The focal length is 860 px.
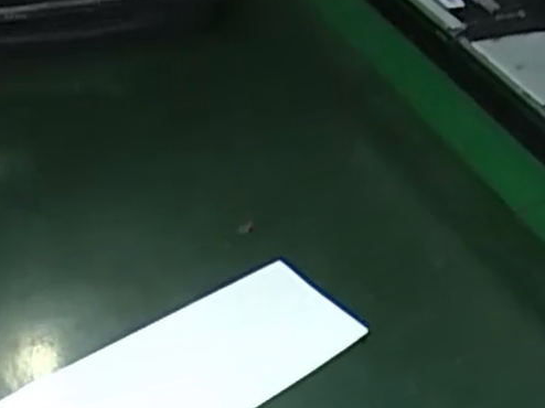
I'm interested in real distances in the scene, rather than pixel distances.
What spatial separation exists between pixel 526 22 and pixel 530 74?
0.196ft

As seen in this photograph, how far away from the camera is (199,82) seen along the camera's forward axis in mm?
554

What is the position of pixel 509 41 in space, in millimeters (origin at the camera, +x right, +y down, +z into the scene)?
(147, -101, 530)

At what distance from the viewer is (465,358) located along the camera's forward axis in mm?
333

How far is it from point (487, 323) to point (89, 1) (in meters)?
0.31

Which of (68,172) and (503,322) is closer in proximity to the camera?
(503,322)

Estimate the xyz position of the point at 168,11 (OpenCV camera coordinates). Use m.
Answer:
(-0.063, -0.117, 0.534)

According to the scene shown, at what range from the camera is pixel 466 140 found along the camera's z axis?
456mm

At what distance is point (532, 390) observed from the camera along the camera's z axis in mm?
326

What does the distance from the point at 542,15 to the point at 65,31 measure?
0.994 feet

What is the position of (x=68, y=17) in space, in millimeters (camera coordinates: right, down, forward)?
(-118, -109, 518)

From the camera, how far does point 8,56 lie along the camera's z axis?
20.26 inches

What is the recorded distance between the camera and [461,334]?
34.3 cm

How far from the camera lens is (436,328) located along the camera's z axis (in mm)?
346

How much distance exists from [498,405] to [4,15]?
0.35 m

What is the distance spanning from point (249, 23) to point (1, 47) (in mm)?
148

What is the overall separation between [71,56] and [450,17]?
9.49 inches

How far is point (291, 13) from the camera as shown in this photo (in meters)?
0.55

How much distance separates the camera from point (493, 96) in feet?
1.52
